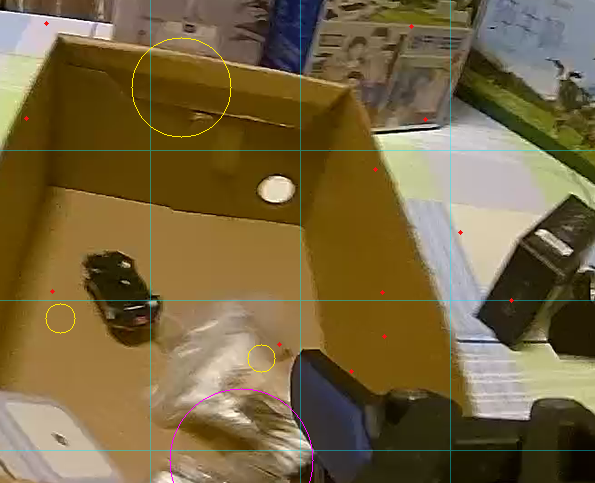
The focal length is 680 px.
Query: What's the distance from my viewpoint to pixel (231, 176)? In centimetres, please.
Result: 50.6 centimeters.
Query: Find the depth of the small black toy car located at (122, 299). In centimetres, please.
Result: 40.1 centimeters.
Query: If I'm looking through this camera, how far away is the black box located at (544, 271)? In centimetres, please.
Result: 47.3 centimeters.
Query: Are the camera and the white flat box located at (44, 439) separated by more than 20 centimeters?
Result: Yes.
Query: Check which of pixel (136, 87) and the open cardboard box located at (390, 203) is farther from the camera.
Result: Pixel (136, 87).
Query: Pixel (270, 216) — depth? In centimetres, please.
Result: 53.4 centimeters.
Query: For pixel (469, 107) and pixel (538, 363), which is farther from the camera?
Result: Pixel (469, 107).
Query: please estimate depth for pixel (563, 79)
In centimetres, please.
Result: 75.9 centimeters.
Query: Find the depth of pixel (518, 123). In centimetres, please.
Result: 81.7 centimeters.
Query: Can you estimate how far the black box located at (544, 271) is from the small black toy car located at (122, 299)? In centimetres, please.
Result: 29.7 centimeters.
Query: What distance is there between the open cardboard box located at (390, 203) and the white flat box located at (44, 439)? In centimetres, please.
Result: 22.3 centimeters.
